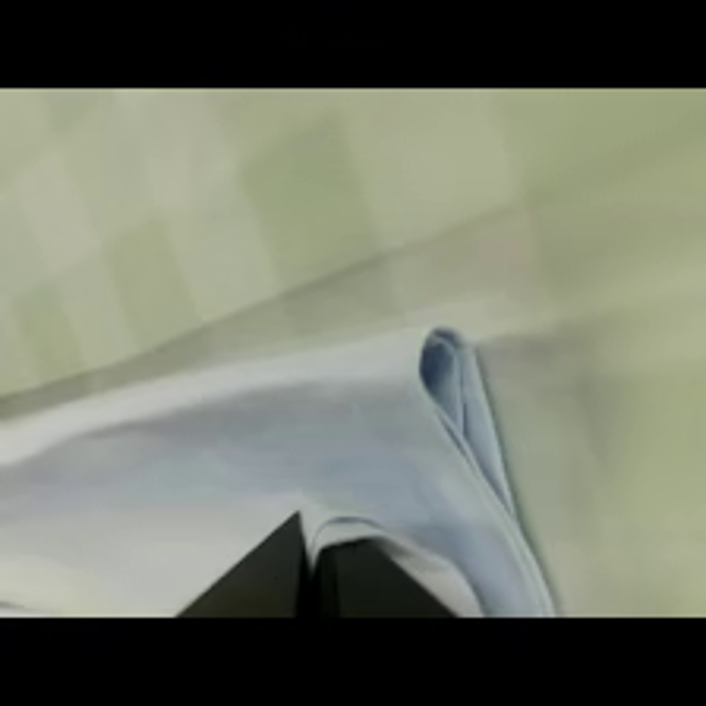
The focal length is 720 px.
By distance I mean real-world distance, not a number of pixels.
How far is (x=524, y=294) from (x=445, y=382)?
3.4 centimetres

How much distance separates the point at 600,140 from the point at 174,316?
152mm

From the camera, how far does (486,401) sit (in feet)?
0.612

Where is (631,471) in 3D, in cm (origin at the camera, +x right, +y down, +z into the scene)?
(7.5, 1.8, 16.6)

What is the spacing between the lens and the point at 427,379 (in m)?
0.197

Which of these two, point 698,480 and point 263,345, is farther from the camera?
point 263,345

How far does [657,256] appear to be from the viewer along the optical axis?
15.0cm

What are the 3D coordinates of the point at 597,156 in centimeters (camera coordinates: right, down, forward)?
(6.0, -4.9, 15.1)

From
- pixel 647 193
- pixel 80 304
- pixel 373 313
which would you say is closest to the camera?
pixel 647 193

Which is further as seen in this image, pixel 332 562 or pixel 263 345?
pixel 263 345

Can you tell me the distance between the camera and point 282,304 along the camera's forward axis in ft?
0.724

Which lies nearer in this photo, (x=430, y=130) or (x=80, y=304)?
(x=430, y=130)

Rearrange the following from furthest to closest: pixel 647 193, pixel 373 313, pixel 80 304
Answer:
pixel 80 304 → pixel 373 313 → pixel 647 193

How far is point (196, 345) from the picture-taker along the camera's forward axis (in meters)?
0.252

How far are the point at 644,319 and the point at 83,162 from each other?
0.646 feet

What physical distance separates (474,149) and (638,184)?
3.7 cm

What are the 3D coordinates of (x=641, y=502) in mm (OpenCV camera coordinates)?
(77, 25, 167)

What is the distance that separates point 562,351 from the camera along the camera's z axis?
168 millimetres

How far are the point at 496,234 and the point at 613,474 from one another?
63mm

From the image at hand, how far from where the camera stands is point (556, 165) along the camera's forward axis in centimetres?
15.6

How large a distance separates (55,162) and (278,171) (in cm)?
11.1

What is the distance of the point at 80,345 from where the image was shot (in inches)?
11.78

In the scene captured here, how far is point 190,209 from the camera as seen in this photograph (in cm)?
23.3
